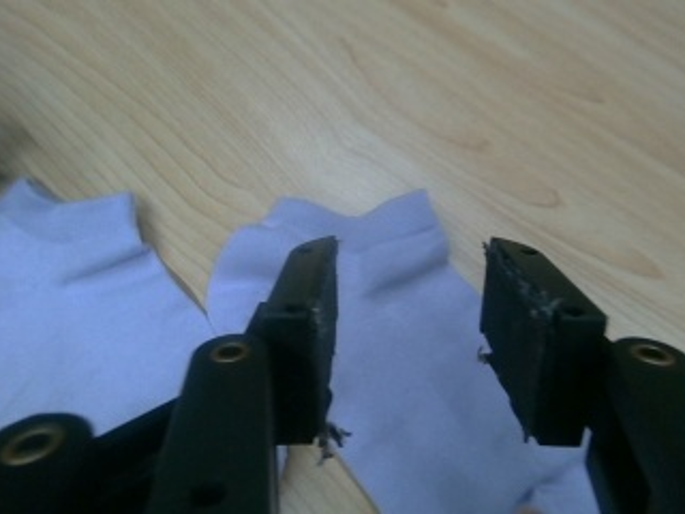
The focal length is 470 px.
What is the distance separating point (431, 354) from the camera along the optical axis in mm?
181

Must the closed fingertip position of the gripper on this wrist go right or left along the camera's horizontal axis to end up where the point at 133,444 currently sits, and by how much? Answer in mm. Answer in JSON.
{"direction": "left", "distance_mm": 43}

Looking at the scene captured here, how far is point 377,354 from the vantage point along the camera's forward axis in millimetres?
182

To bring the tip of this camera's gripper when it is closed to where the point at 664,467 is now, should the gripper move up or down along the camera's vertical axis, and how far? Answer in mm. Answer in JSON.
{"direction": "down", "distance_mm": 16}

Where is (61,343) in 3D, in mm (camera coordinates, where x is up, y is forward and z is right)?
(-34, 186, -110)

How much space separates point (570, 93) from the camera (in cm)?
22.7

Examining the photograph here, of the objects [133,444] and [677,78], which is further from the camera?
[677,78]

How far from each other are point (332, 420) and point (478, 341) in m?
0.064

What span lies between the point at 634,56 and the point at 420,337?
190 mm

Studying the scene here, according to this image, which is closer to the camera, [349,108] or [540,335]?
[540,335]

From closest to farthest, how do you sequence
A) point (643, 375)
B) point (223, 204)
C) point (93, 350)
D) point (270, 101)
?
point (643, 375) < point (93, 350) < point (223, 204) < point (270, 101)

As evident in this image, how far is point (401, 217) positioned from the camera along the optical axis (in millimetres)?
202

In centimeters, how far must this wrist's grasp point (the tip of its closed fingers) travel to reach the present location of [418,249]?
8.8

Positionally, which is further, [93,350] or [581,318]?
[93,350]

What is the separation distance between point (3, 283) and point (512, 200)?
0.715 ft

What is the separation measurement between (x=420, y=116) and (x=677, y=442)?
0.196 metres

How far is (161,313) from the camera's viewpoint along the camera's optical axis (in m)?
0.188

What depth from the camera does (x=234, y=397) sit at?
0.205ft

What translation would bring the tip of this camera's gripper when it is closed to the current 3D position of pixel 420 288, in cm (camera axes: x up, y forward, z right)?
(-0.6, 8.0, 1.8)

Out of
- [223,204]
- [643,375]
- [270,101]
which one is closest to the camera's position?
[643,375]

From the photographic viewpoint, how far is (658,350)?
0.067 meters

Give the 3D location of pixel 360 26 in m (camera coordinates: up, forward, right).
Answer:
(0.124, 0.249, 0.010)

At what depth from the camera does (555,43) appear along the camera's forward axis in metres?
0.240

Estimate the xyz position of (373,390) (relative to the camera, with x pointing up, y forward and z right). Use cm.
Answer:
(-5.1, 17.7, 1.2)

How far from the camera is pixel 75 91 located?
0.240 meters

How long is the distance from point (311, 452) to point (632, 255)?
0.155 metres

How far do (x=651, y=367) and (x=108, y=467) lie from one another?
7.5 centimetres
